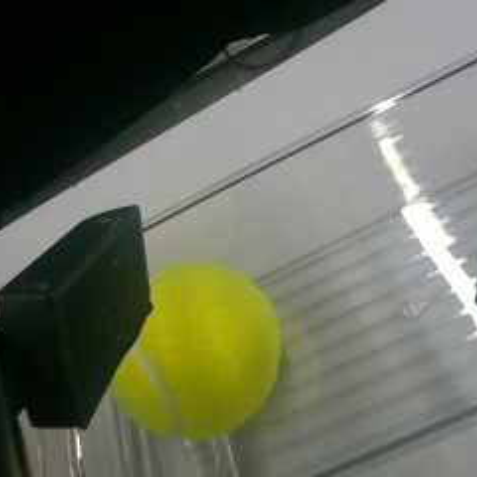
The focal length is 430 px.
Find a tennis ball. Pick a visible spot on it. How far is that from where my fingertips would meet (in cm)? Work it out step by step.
Where the fingertips would meet: at (317, 263), depth ≈ 11.2 cm
Tennis ball: at (195, 376), depth ≈ 14.1 cm
Forward = object depth − fingertip depth = 14.1 − 11.2 = 2.9 cm
Right of the fingertips ≈ -3.8 cm
Down from the fingertips ≈ 3.9 cm
Straight-line distance = √(forward² + right² + down²) = √(2.9² + (-3.8)² + 3.9²) = 6.2 cm
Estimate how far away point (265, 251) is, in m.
0.223
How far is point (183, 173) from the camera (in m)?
0.266
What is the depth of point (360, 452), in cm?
17.2
